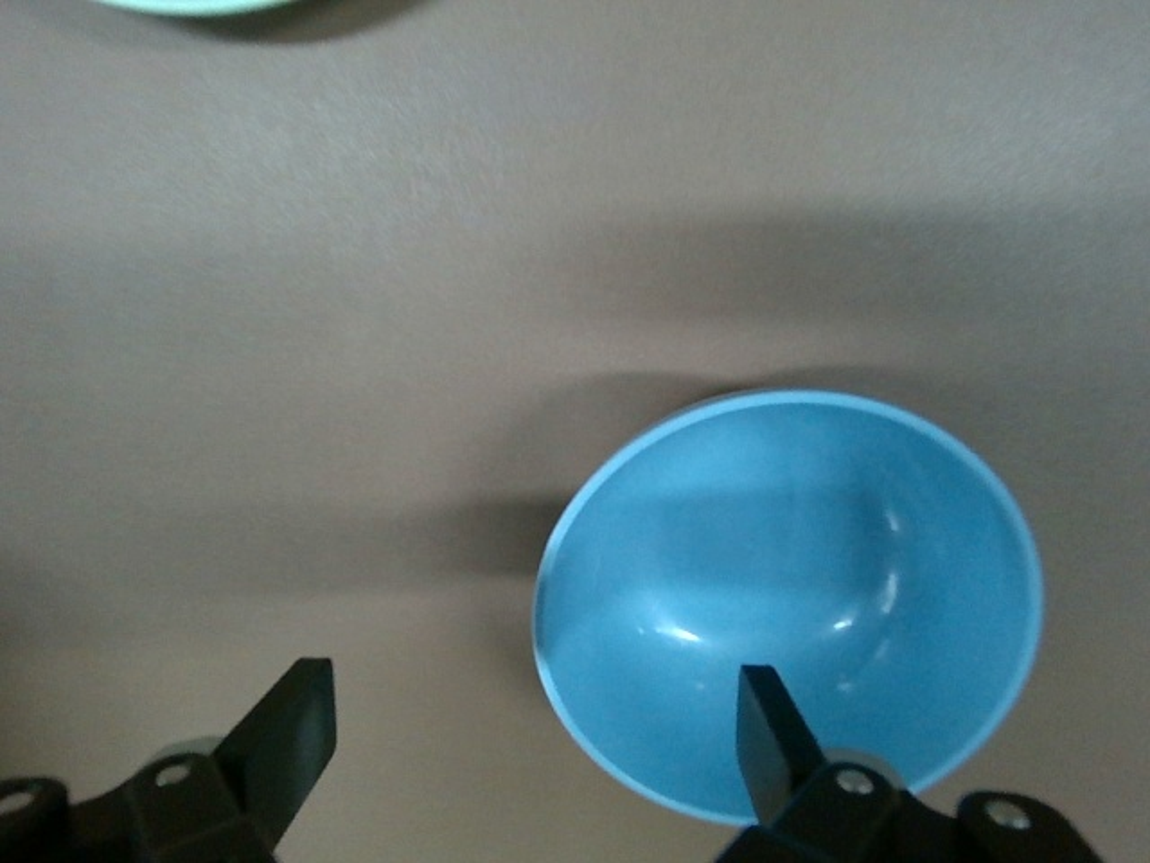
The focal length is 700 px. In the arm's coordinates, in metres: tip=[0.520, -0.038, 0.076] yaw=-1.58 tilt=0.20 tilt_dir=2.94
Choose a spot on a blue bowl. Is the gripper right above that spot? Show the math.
Blue bowl: pixel (820, 538)
Going straight down, the gripper lands at: (548, 626)
Error right in the image ≈ 0.088 m
Error up in the image ≈ 0.007 m
Image right, in the arm's axes = (cos(yaw), sin(yaw)) = (cos(-1.58), sin(-1.58)) = (-0.009, -1.000)
Image up, in the arm's axes = (-sin(yaw), cos(yaw)) = (1.000, -0.009)
Move = error right × image right + error up × image up = 0.088 × (-0.009, -1.000) + 0.007 × (1.000, -0.009) = (0.006, -0.088) m
New position = tip + move = (0.520, -0.038) + (0.006, -0.088) = (0.526, -0.126) m
Length of the move = √(0.006² + (-0.088)²) = 0.088 m
Lined up (within 0.02 m)? 0.088 ≥ 0.02, so no
